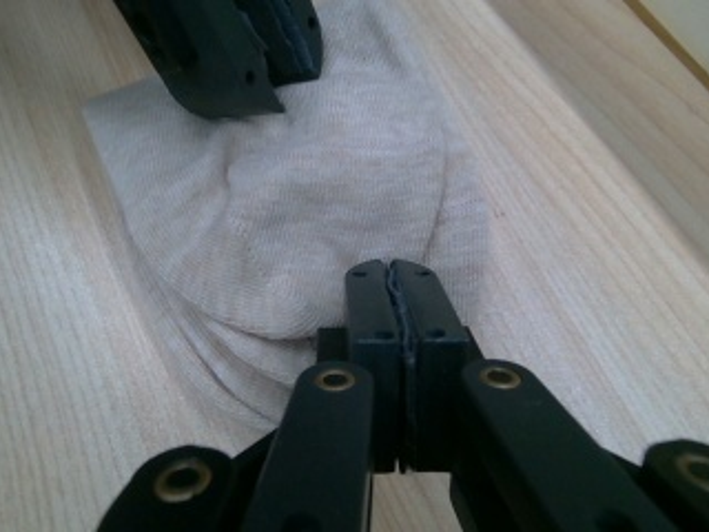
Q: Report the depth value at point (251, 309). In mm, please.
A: Around 88 mm.
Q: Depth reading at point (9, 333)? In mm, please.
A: It's roughly 112 mm from the lens.
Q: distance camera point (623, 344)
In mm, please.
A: Maybe 122 mm.
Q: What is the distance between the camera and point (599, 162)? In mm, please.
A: About 140 mm.
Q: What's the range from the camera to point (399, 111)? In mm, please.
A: 100 mm, roughly.
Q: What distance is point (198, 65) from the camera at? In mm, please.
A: That's 95 mm.
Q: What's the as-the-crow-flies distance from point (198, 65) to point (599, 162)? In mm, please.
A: Best guess: 111 mm.
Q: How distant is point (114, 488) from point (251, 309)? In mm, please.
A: Around 54 mm.
